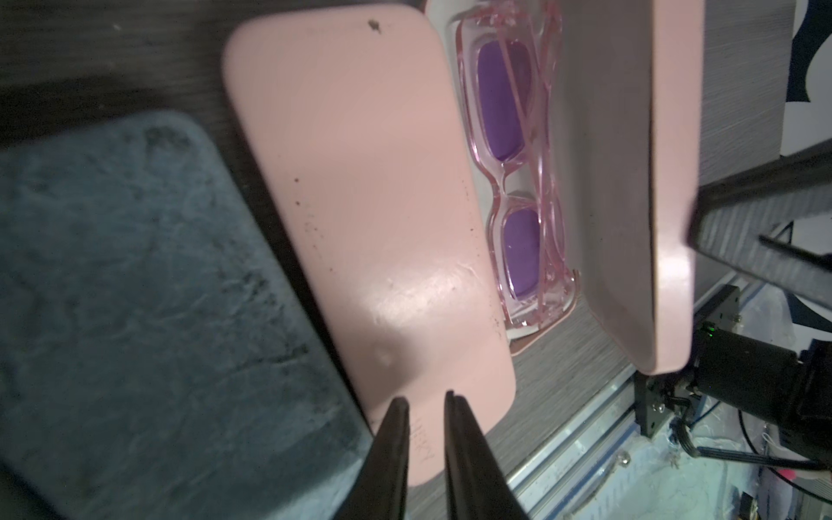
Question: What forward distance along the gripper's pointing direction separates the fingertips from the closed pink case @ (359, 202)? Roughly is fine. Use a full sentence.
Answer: Moving straight along its axis, the tool tip reaches the level of the closed pink case @ (359, 202) after 2 centimetres.

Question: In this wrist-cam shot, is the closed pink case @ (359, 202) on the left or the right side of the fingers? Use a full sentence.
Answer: From the hand's current position, the closed pink case @ (359, 202) is to the left.

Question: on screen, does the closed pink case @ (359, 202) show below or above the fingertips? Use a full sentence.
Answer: In the 2D image, the closed pink case @ (359, 202) is above the fingertips.

